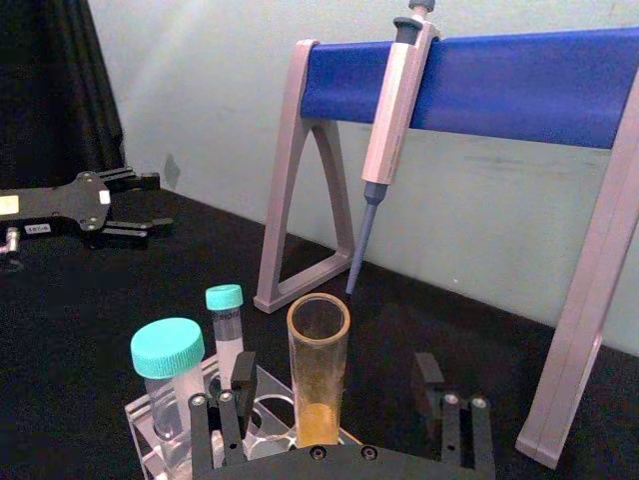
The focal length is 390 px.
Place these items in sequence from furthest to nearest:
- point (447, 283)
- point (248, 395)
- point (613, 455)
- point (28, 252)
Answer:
point (28, 252) → point (447, 283) → point (613, 455) → point (248, 395)

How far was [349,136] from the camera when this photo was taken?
0.499 metres

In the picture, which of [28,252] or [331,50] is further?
[28,252]

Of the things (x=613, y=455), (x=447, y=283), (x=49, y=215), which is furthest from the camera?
(x=447, y=283)

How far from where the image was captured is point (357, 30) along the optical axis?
44.9 centimetres

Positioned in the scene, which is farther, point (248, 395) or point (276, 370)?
point (276, 370)

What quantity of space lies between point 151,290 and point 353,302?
0.245m

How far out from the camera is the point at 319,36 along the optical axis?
1.596ft

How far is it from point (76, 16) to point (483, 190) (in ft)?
2.888

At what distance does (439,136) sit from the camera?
0.428 m

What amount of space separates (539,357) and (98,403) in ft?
1.273

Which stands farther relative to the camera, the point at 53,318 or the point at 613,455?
the point at 53,318

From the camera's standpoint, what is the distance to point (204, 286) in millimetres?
485

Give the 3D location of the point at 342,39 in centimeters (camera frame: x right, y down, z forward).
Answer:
(3.1, -23.9, 46.6)

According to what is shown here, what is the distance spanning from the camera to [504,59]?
263mm

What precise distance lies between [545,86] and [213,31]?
1.721 feet

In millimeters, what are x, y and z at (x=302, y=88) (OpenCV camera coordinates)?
(-14, -146, 377)

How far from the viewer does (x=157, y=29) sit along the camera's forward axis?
698mm

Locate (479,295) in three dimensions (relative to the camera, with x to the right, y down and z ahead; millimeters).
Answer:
(190, 64, 456)

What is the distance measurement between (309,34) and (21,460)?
1.670 feet

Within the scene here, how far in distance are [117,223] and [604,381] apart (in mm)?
446

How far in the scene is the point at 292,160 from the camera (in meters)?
0.393

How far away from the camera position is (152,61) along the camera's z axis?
741 millimetres
